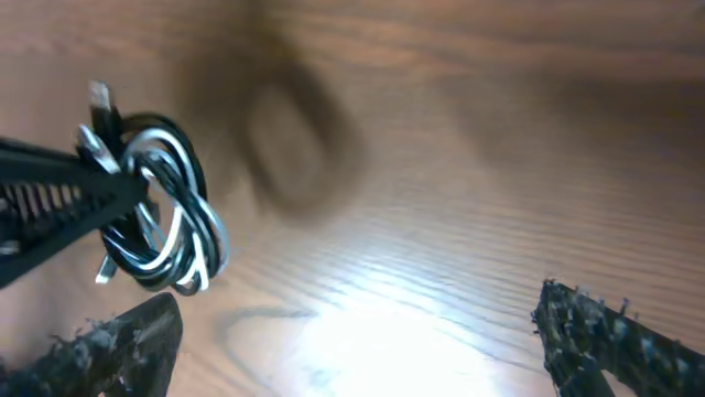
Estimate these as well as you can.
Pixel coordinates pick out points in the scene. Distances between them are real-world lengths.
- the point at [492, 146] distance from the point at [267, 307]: 0.198 m
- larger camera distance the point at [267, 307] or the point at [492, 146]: the point at [267, 307]
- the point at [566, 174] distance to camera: 0.198 m
